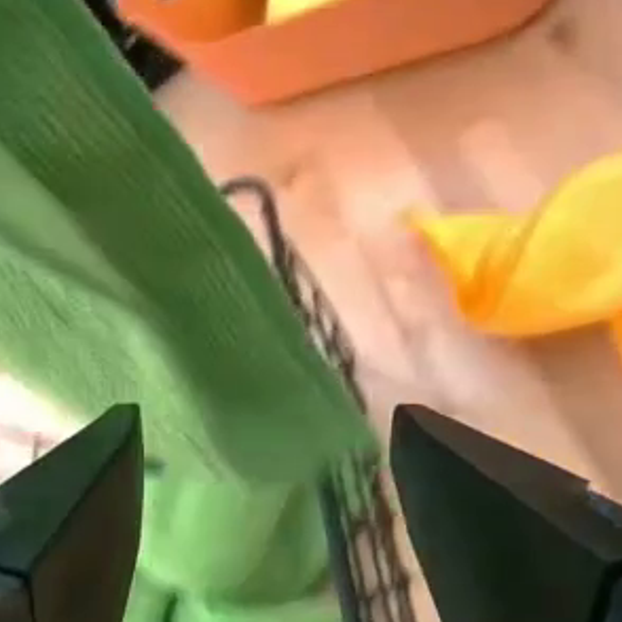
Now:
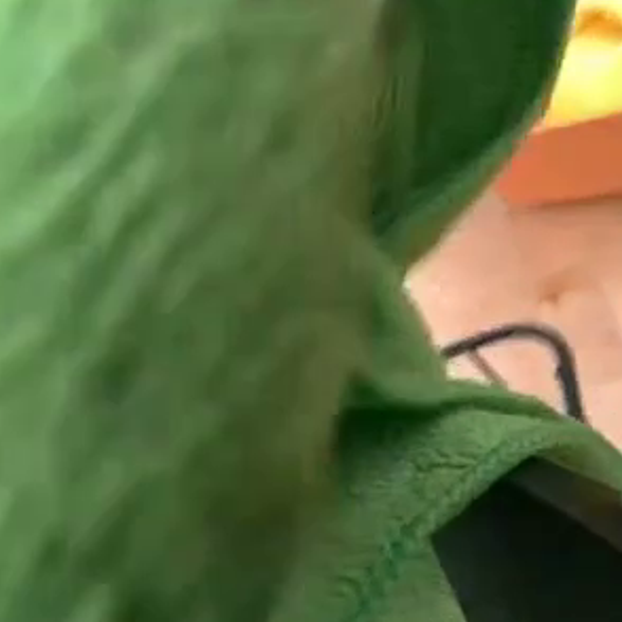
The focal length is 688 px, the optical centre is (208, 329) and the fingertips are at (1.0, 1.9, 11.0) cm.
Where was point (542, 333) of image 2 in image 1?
[256, 185]
